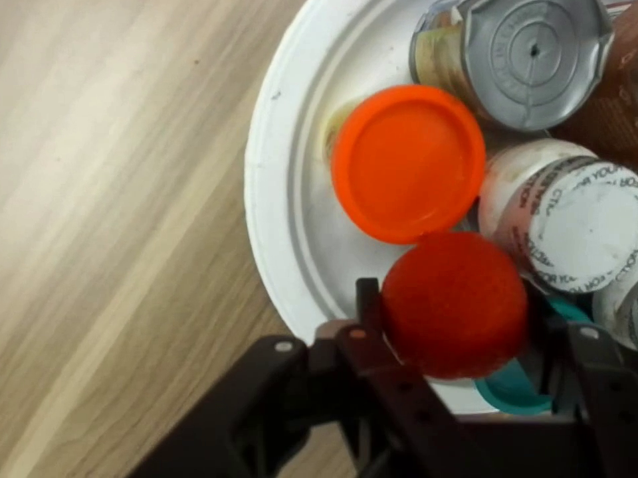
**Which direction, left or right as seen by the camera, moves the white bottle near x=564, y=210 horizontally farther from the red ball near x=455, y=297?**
right

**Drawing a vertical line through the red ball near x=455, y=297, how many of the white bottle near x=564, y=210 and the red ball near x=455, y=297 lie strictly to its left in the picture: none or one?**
none

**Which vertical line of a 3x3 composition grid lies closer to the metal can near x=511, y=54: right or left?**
right

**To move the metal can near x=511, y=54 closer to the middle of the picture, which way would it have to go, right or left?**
left

